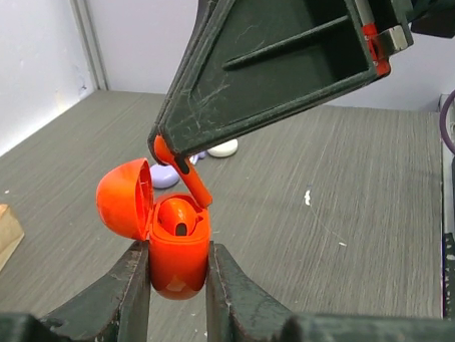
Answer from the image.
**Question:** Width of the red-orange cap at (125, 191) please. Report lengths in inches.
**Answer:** 0.8in

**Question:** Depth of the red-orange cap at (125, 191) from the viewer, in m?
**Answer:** 0.125m

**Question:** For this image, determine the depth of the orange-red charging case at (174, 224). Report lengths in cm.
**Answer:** 12.7cm

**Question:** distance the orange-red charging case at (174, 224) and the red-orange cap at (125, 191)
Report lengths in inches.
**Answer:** 0.7in

